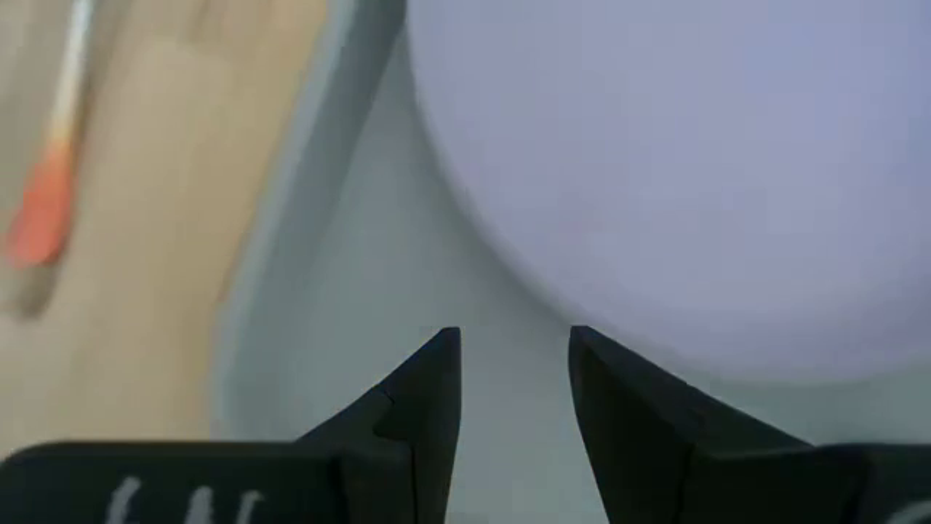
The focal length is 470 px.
Looking down the gripper's axis, the fingertips are behind the fork seen at 44,205 by 0.101m.
With respect to the gripper tips, the lateral displacement of the fork seen at 44,205 is 0.192m to the left.
In the wrist camera image, the vertical offset of the fork seen at 44,205 from the gripper's pointing line is 0.010m up.
